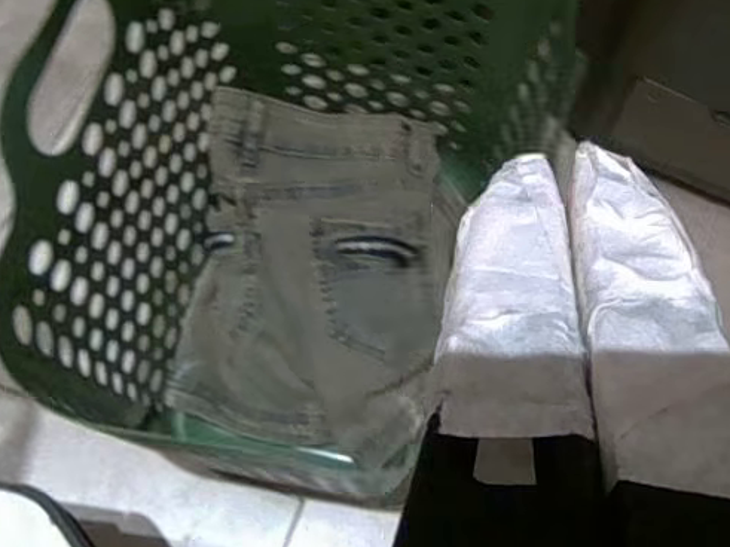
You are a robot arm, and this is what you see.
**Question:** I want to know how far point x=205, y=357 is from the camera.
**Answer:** 78.9cm

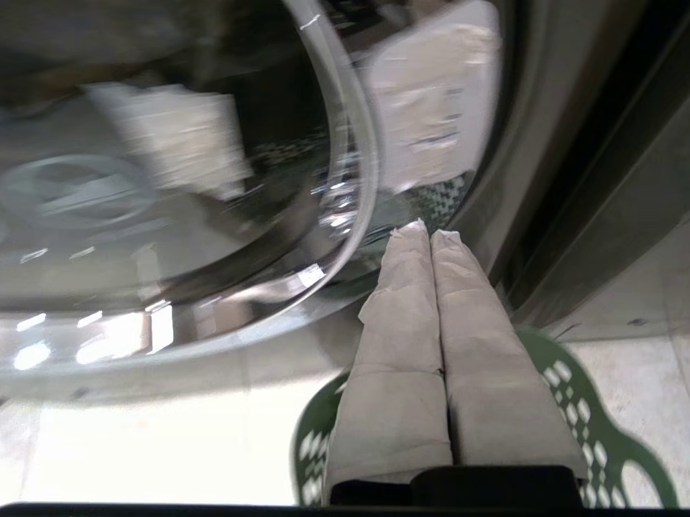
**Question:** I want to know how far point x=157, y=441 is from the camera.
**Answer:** 73.9cm

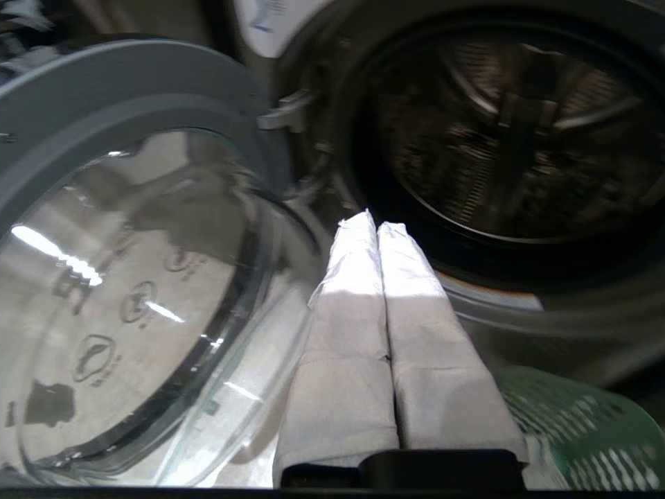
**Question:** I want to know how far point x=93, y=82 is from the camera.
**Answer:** 31.5cm

